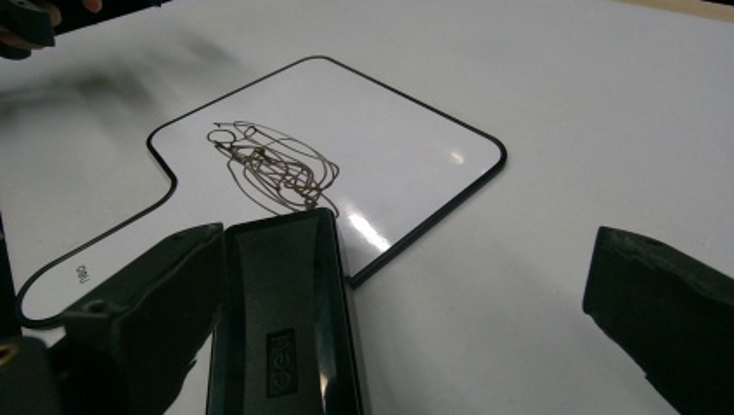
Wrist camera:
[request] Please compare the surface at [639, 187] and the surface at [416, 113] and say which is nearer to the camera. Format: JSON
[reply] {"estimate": "surface at [639, 187]"}
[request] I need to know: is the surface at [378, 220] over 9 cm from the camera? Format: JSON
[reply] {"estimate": true}
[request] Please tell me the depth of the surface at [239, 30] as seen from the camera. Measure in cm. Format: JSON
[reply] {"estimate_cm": 40.3}
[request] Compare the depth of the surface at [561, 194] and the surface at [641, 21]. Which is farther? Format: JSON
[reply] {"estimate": "surface at [641, 21]"}
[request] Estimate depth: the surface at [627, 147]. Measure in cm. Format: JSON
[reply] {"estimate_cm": 21.5}
